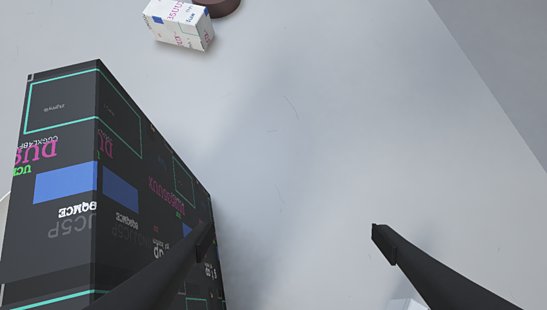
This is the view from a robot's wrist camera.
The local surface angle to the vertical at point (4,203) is 25 degrees.
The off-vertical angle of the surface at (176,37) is 0 degrees.
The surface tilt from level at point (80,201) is 0 degrees.
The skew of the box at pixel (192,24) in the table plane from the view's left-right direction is 20 degrees.
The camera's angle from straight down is 26 degrees.
